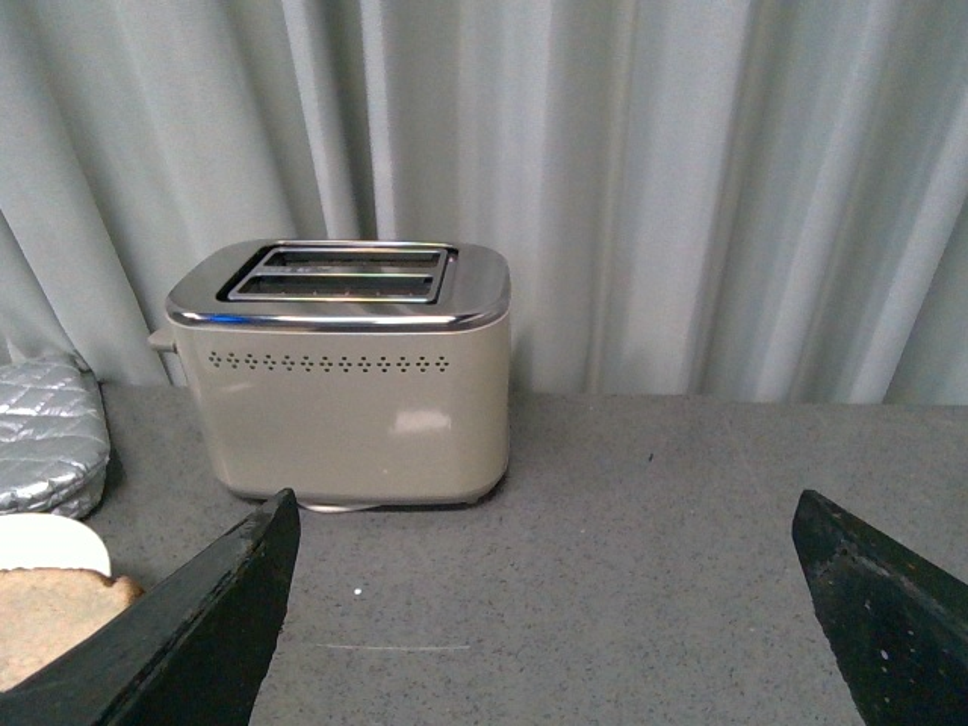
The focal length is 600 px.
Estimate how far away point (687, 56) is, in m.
0.499
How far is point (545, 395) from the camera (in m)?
0.656
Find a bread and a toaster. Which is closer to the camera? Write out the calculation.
Bread: pixel (52, 608), depth ≈ 36.9 cm
Toaster: pixel (348, 363), depth ≈ 42.0 cm
Compare the depths: 36.9 < 42.0
Closer to the camera: bread
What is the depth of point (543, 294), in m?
0.614
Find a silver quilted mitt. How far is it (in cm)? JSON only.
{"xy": [55, 446], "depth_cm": 51.0}
